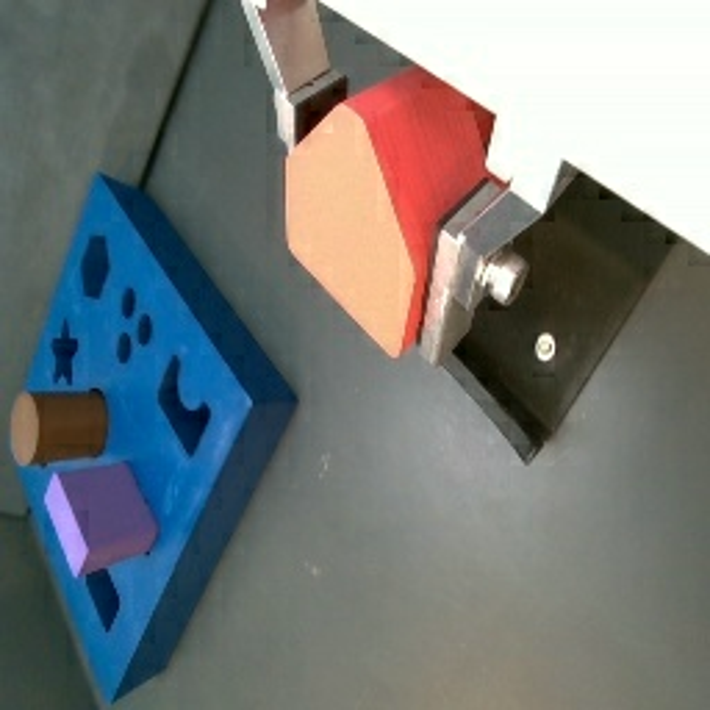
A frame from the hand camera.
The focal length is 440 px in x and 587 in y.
Q1. How far from the camera would you say point column 375, row 411 is? A rough figure will do. Don't use digits.
A1. two hundred eighty-one millimetres

Q2. Depth to point column 506, row 456, please. A rough figure will do. Don't use digits.
A2. two hundred forty-one millimetres

Q3. Compared with point column 622, row 153, is point column 45, row 339 closer to the camera?
A3. no

Q4. Can you tell how far point column 334, row 226 is from the camera? A rough figure will do. Don't use digits.
A4. one hundred thirty-seven millimetres

Q5. I'm trying to figure out if point column 165, row 489 or point column 381, row 209 is closer to the camera. Which?
A5. point column 381, row 209

Q6. If you measured straight from point column 381, row 209 to point column 165, row 489 with a ruler, what would you get? A rough figure will do. Don't use digits.
A6. two hundred fifty-two millimetres

